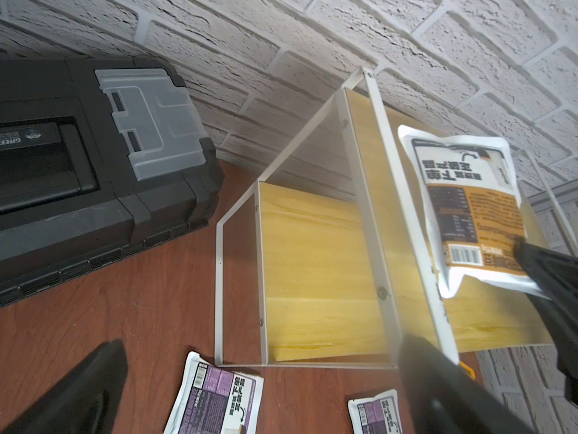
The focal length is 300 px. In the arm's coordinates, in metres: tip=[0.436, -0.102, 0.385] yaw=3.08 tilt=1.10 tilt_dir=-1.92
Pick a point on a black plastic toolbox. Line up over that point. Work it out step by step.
Black plastic toolbox: at (9, 184)
Spot straight below the gripper: (122, 371)
Gap right in the image ≈ -0.138 m
Gap up in the image ≈ 0.122 m
Image right, in the arm's axes = (cos(yaw), sin(yaw)) = (cos(3.08), sin(3.08)) = (-0.998, 0.062)
Image up, in the arm's axes = (-sin(yaw), cos(yaw)) = (-0.062, -0.998)
Move = gap right × image right + gap up × image up = -0.138 × (-0.998, 0.062) + 0.122 × (-0.062, -0.998) = (0.130, -0.130) m
Goal = tip + move = (0.436, -0.102) + (0.130, -0.130) = (0.566, -0.232) m
Length of the move = √(0.130² + (-0.130)²) = 0.184 m
Lined up before the move (within 0.02 m)? 0.184 ≥ 0.02, so no
